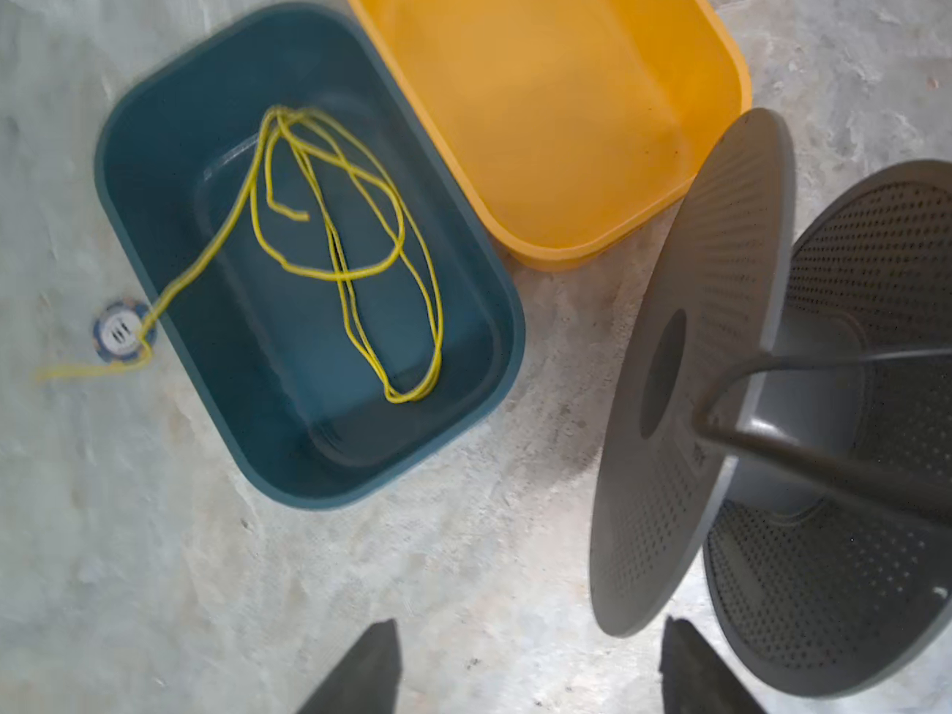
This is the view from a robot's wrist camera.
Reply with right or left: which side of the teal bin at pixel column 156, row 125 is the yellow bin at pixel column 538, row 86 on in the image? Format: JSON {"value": "right"}
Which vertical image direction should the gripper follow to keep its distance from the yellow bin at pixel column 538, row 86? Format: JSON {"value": "down"}
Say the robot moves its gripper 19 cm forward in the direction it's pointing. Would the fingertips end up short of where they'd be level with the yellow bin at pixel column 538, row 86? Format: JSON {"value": true}
